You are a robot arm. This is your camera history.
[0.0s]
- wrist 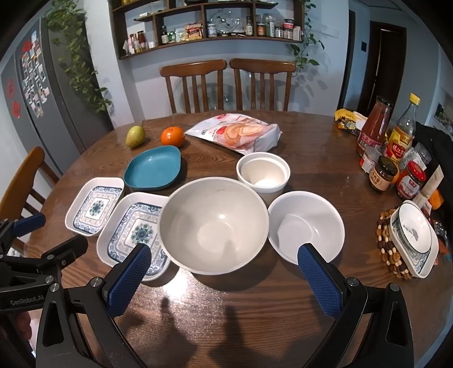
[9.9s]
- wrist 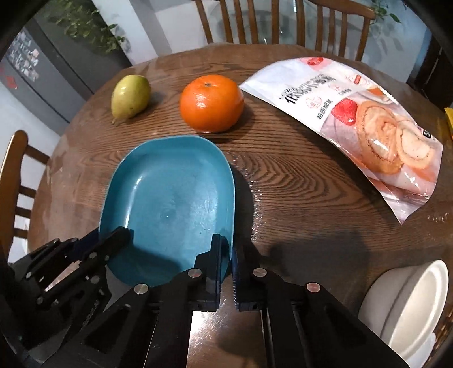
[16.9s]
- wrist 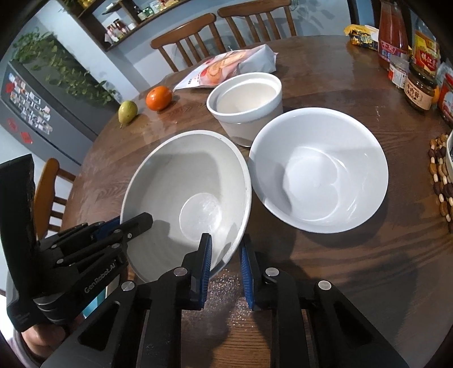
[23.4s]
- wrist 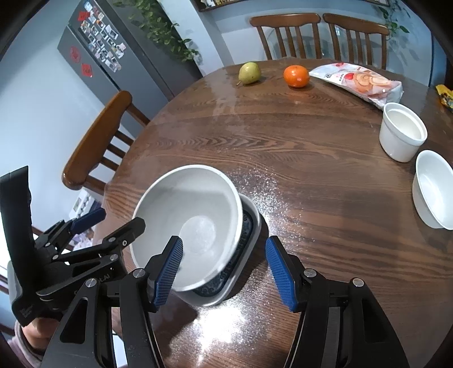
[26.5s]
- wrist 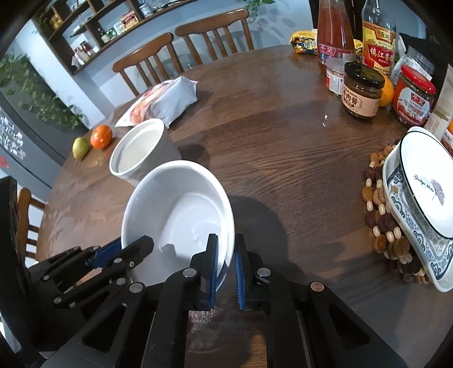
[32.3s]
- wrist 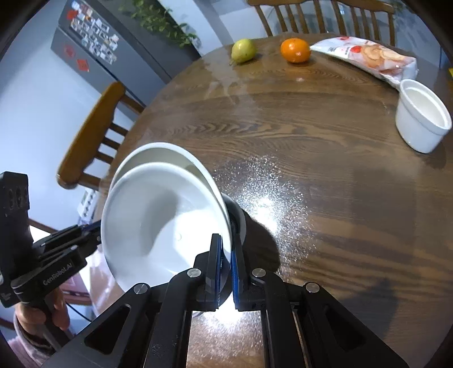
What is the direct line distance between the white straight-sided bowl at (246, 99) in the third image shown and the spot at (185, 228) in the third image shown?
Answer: approx. 16.8 cm
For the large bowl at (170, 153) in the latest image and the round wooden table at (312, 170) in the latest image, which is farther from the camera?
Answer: the round wooden table
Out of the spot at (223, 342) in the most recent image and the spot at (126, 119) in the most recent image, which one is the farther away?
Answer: the spot at (126, 119) in the most recent image
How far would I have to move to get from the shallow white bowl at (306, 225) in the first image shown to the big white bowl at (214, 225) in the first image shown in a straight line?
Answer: approx. 14.5 cm
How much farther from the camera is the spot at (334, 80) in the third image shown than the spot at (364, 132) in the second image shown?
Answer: 10.1 cm
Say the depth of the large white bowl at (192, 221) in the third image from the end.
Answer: approx. 23.3 cm
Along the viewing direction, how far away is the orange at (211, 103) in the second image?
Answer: approx. 13.5 cm
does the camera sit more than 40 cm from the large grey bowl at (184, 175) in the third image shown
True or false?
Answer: false
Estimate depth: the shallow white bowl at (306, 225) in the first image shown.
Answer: approx. 25.3 cm
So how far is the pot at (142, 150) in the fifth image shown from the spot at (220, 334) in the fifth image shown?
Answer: approx. 23.1 cm
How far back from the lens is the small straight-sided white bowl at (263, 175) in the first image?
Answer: approx. 29.5 cm
